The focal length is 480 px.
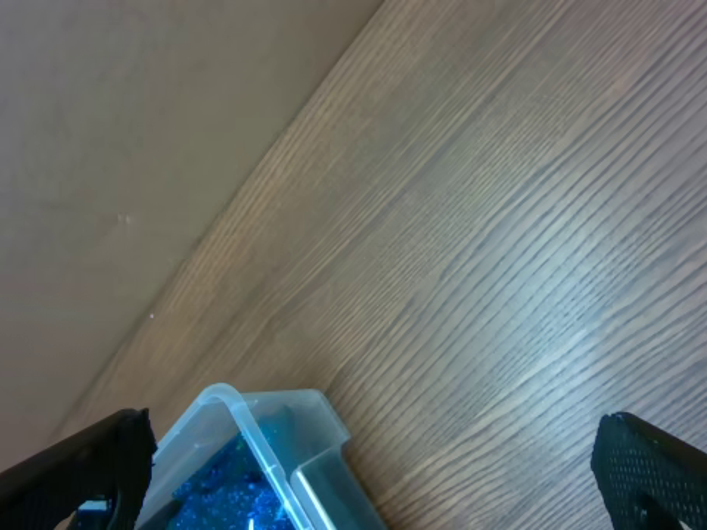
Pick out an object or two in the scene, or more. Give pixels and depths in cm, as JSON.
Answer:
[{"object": "container", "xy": [259, 427], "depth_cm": 37.9}]

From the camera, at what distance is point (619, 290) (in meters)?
0.367

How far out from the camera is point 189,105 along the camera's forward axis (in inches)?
18.96

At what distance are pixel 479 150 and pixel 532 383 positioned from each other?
0.212 metres

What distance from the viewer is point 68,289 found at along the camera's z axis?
1.846 ft

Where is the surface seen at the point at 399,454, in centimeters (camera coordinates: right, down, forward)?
(4.5, 18.0, 45.4)

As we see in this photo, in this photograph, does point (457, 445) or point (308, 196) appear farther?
point (308, 196)

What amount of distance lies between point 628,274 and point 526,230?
0.087 m

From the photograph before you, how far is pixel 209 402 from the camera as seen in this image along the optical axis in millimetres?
397

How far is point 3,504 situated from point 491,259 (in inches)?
15.73

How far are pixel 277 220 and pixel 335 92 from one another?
15.8 cm

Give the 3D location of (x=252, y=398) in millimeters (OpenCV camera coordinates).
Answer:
(-85, 113, 410)

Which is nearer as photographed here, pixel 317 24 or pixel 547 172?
pixel 547 172

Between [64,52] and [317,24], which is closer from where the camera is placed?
[64,52]

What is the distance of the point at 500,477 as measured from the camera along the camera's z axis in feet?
1.324

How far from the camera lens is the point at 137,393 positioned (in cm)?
66.3

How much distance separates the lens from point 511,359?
0.406m

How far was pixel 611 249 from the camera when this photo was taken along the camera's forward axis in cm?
37.2
